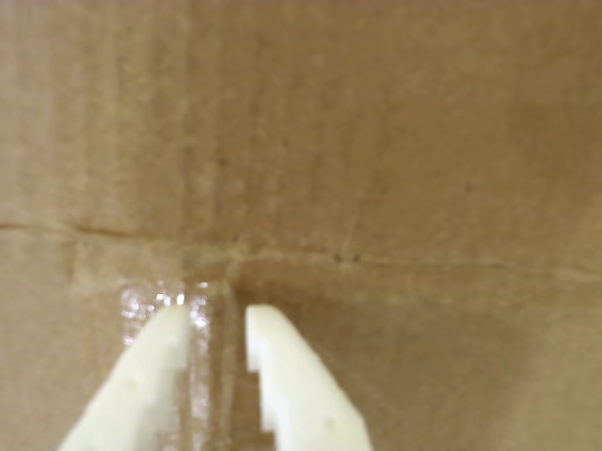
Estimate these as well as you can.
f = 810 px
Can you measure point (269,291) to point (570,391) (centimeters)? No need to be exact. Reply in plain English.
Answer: It's about 5 cm.
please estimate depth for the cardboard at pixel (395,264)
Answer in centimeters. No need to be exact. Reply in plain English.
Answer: Roughly 11 cm.
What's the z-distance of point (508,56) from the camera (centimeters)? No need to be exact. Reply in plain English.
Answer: About 10 cm from the camera.
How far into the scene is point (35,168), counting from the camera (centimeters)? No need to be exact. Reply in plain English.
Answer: 10 cm or so.
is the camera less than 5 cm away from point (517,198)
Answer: no
